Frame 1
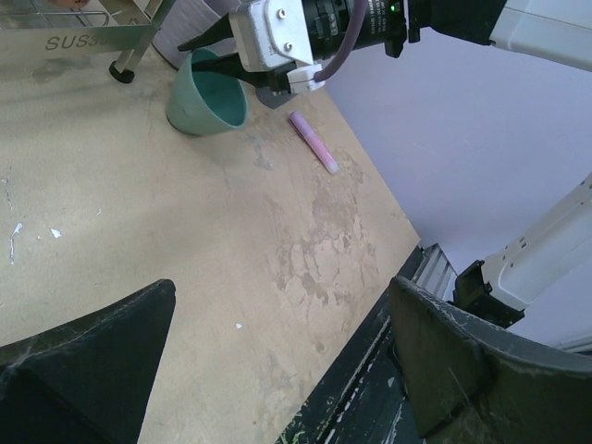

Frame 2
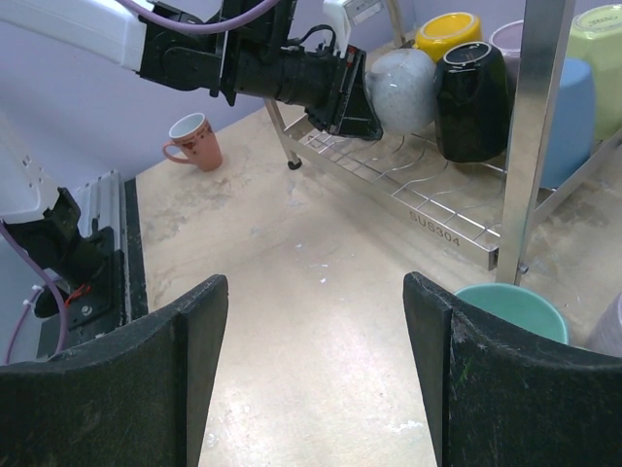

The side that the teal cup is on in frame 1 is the left.
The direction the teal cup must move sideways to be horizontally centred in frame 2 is left.
